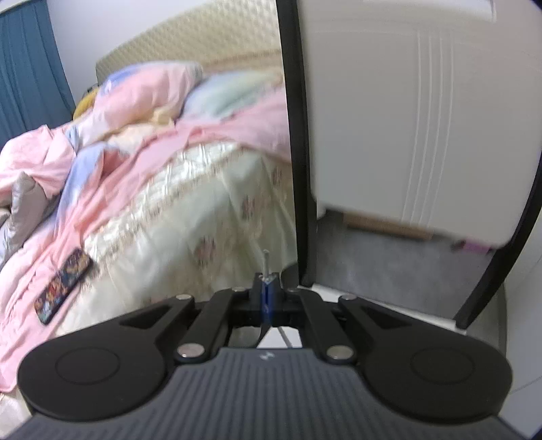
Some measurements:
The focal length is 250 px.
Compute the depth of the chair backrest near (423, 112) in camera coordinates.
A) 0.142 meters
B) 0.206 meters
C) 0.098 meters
B
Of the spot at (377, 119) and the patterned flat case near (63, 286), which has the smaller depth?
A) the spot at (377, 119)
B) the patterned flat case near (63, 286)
A
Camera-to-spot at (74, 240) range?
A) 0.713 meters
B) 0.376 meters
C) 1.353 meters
B
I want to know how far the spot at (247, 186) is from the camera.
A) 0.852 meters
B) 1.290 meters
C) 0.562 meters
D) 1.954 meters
C
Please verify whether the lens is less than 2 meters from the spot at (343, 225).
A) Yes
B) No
A
